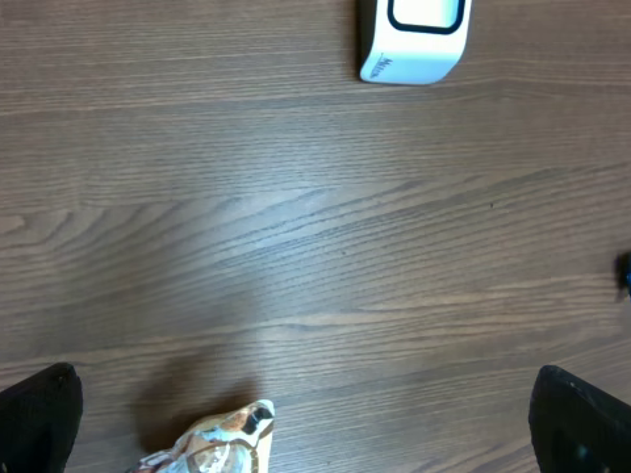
point (x=249, y=25)-point (x=534, y=431) closer to camera = point (x=534, y=431)
estimated depth of point (x=494, y=423) (cm) = 45.6
point (x=225, y=38) depth (from camera) (cm) = 40.9
range point (x=17, y=147) to point (x=249, y=25) (cm) = 24.0
depth reading for point (x=29, y=367) (cm) = 35.6
measured depth of point (x=17, y=147) (cm) = 36.3
direct distance point (x=561, y=40)–point (x=494, y=423) (cm) = 43.7
